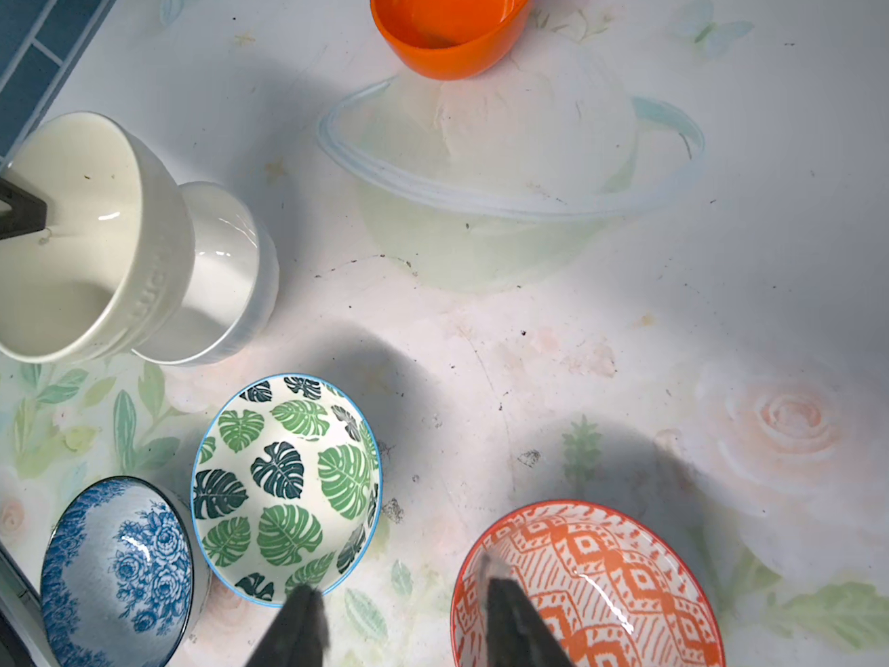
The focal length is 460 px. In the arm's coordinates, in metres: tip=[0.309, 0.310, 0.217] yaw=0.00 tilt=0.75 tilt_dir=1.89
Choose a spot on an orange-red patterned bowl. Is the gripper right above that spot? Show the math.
Orange-red patterned bowl: at (618, 600)
Spot straight below the gripper: (483, 506)
Gap right in the image ≈ 0.071 m
Gap up in the image ≈ -0.041 m
Image right, in the arm's axes = (cos(yaw), sin(yaw)) = (cos(0.00), sin(0.00)) = (1.000, 0.000)
Image up, in the arm's axes = (-sin(yaw), cos(yaw)) = (0.000, 1.000)
Move = gap right × image right + gap up × image up = 0.071 × (1.000, 0.000) + (-0.041) × (0.000, 1.000) = (0.071, -0.041) m
Target = tip + move = (0.309, 0.310) + (0.071, -0.041) = (0.380, 0.269) m
Distance to move = √(0.071² + (-0.041)²) = 0.082 m
Lined up (within 0.02 m)? 0.082 ≥ 0.02, so no
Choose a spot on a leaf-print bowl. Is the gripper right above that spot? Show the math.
Leaf-print bowl: at (288, 464)
Spot straight below the gripper: (483, 506)
Gap right in the image ≈ -0.130 m
Gap up in the image ≈ 0.022 m
Image right, in the arm's axes = (cos(yaw), sin(yaw)) = (cos(0.00), sin(0.00)) = (1.000, 0.000)
Image up, in the arm's axes = (-sin(yaw), cos(yaw)) = (0.000, 1.000)
Move = gap right × image right + gap up × image up = -0.130 × (1.000, 0.000) + 0.022 × (0.000, 1.000) = (-0.130, 0.022) m
Target = tip + move = (0.309, 0.310) + (-0.130, 0.022) = (0.179, 0.332) m
Distance to move = √((-0.130)² + 0.022²) = 0.132 m
Lined up (within 0.02 m)? 0.132 ≥ 0.02, so no
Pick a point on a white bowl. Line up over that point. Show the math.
White bowl: at (76, 288)
Spot straight below the gripper: (483, 506)
Gap right in the image ≈ -0.208 m
Gap up in the image ≈ 0.110 m
Image right, in the arm's axes = (cos(yaw), sin(yaw)) = (cos(0.00), sin(0.00)) = (1.000, 0.000)
Image up, in the arm's axes = (-sin(yaw), cos(yaw)) = (0.000, 1.000)
Move = gap right × image right + gap up × image up = -0.208 × (1.000, 0.000) + 0.110 × (0.000, 1.000) = (-0.208, 0.110) m
Target = tip + move = (0.309, 0.310) + (-0.208, 0.110) = (0.101, 0.420) m
Distance to move = √((-0.208)² + 0.110²) = 0.235 m
Lined up before moving (within 0.02 m)? 0.235 ≥ 0.02, so no
